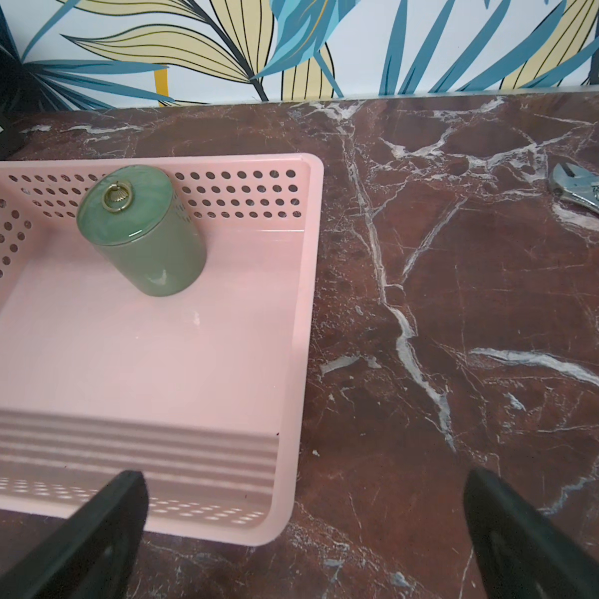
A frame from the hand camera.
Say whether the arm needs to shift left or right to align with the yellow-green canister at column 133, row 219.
left
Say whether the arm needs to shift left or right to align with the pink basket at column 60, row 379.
left
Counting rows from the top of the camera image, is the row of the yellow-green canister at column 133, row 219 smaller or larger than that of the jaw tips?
smaller
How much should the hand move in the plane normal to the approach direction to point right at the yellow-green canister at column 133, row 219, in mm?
left: 132 mm; up: 21 mm
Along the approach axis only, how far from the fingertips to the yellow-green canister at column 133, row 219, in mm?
about 192 mm
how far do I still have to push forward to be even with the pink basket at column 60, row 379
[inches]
about 6.8 in
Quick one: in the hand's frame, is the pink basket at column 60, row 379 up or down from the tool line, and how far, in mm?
down: 109 mm
